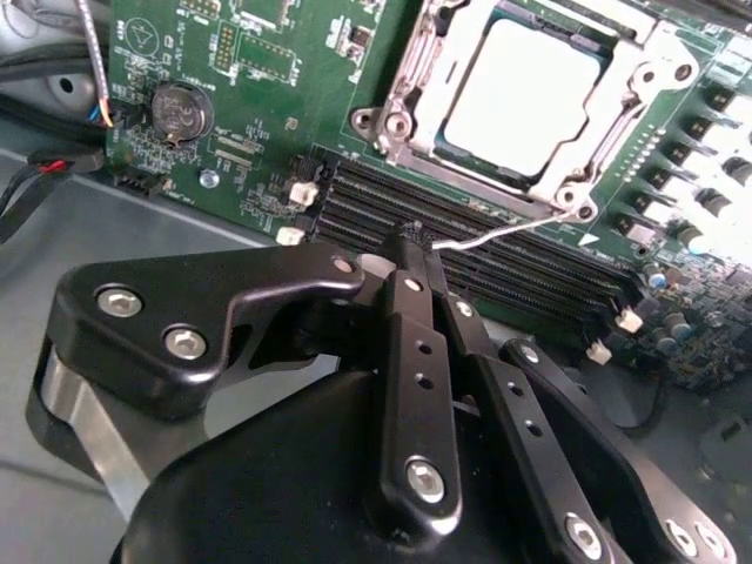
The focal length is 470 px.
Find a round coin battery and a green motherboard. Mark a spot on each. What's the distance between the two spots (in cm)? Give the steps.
Round coin battery: at (180, 112), depth ≈ 17.4 cm
Green motherboard: at (272, 69), depth ≈ 16.8 cm
Difference in the image plane ≈ 3.8 cm
Depth difference = 17.4 - 16.8 = 0.6 cm
Distance = sqrt(difference in the image plane^2 + depth difference^2) = sqrt(3.8^2 + 0.6^2) = 3.8 cm
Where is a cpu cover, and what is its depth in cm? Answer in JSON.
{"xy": [405, 87], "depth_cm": 16.1}
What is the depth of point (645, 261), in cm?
19.5
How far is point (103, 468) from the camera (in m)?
0.07
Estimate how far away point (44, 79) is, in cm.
19.3
